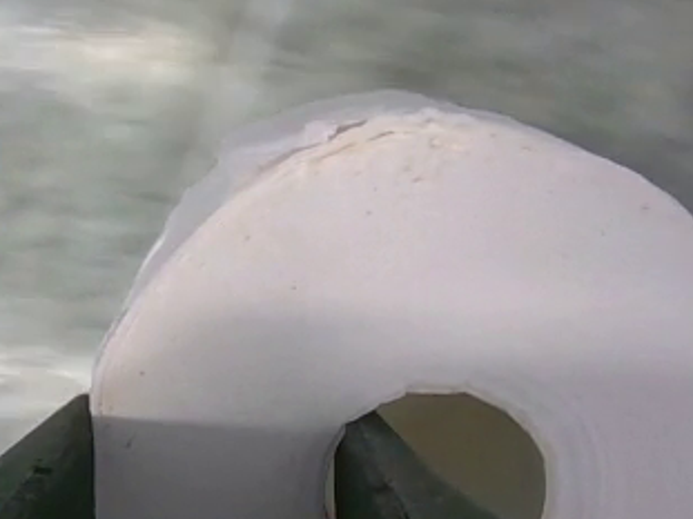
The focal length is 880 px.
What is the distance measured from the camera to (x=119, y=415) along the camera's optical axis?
12.8 cm

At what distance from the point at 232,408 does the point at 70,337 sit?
15.7 cm

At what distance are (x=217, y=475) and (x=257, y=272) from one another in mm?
32

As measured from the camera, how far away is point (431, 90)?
10.01 inches

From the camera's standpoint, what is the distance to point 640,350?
13.1 cm

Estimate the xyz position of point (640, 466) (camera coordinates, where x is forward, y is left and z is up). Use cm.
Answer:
(13.5, -4.4, -3.1)

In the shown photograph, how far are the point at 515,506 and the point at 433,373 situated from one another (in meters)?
0.03

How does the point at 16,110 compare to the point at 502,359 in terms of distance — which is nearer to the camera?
the point at 502,359

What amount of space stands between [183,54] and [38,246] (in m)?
0.07

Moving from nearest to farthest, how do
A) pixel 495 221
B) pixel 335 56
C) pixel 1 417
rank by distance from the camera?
pixel 495 221, pixel 335 56, pixel 1 417

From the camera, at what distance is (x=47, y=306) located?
0.27 m

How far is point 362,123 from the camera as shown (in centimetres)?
12.8

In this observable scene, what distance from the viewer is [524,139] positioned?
0.13 metres

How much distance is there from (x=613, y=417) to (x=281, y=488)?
0.166ft

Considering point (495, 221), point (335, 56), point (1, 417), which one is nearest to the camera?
point (495, 221)

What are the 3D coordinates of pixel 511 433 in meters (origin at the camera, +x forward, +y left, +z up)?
(0.138, -0.025, -0.027)

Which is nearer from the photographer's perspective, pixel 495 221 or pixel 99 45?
pixel 495 221

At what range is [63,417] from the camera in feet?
0.41

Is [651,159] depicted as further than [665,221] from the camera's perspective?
Yes

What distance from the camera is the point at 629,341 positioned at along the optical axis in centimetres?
13.1

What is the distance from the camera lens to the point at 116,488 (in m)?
0.13

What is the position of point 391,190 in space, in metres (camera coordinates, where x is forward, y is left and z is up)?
(0.126, -0.006, 0.010)

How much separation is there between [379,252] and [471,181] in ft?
0.05
